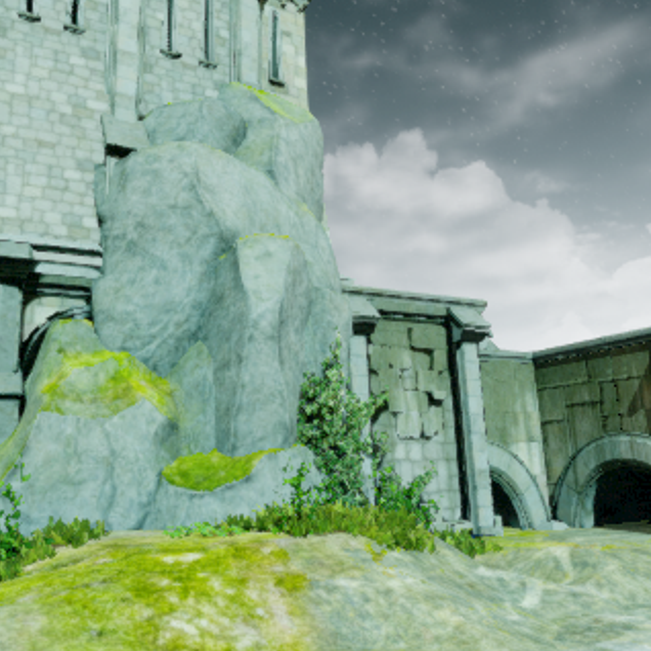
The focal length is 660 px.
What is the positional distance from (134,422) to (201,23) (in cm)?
1073

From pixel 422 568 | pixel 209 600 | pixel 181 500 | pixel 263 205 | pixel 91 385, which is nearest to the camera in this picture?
pixel 209 600

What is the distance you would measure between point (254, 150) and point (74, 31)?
4.91m

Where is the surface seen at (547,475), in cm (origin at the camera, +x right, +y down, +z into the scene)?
(620, 420, 1869)

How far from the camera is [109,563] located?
7.93 meters

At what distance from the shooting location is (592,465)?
1725cm

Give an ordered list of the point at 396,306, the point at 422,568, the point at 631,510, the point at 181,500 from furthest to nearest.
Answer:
1. the point at 631,510
2. the point at 396,306
3. the point at 181,500
4. the point at 422,568

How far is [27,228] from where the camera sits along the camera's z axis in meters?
13.0

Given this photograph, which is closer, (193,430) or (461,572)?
(461,572)

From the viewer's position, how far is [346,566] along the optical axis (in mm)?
8178

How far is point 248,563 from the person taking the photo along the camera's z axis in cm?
783

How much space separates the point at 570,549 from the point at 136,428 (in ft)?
24.6

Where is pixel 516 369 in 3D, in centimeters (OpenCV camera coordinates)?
(546, 124, 1901)

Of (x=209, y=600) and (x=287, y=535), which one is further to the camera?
(x=287, y=535)

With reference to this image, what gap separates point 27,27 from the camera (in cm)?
1419

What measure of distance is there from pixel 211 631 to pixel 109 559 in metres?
2.33

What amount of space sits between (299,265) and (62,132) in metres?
6.06

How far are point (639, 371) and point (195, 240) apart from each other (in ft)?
36.9

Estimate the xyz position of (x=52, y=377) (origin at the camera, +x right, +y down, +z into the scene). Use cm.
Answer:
(-495, 93, 1174)

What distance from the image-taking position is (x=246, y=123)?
50.9 feet

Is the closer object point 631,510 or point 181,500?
point 181,500

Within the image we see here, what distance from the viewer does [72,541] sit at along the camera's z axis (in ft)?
30.4

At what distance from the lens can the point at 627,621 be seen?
857 centimetres
